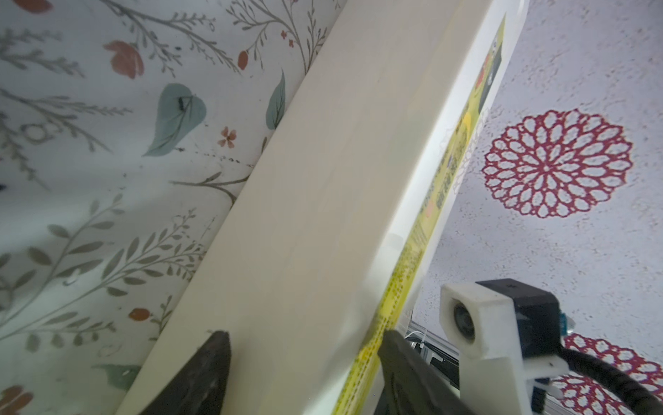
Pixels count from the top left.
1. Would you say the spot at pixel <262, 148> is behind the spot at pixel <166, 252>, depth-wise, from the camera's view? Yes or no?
Yes.
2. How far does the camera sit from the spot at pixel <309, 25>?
Around 0.160 meters.
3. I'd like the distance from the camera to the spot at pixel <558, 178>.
Around 0.425 meters.
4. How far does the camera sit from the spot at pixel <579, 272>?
Around 0.457 meters.
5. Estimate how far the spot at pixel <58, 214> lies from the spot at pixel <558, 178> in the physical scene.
Around 0.585 meters.
